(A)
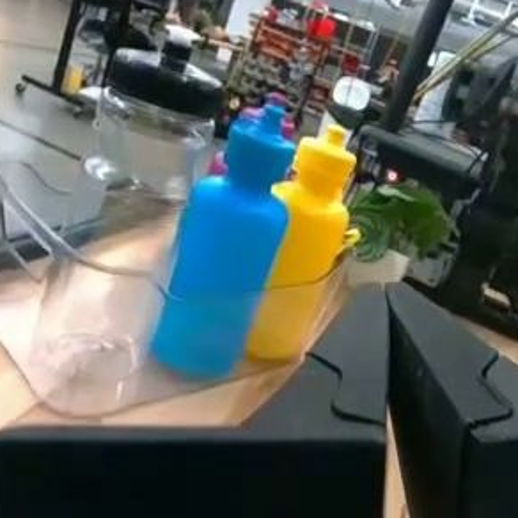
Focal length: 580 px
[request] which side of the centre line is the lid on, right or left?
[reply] Left
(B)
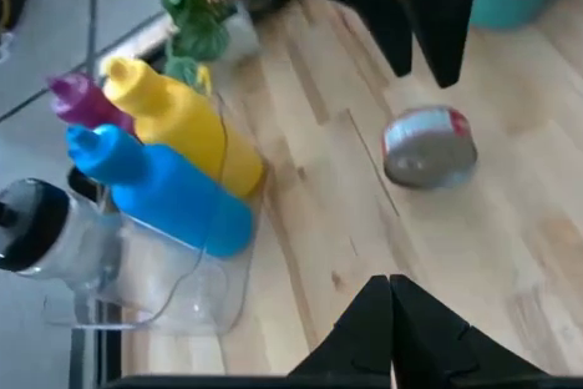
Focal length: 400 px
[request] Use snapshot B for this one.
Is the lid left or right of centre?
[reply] Left
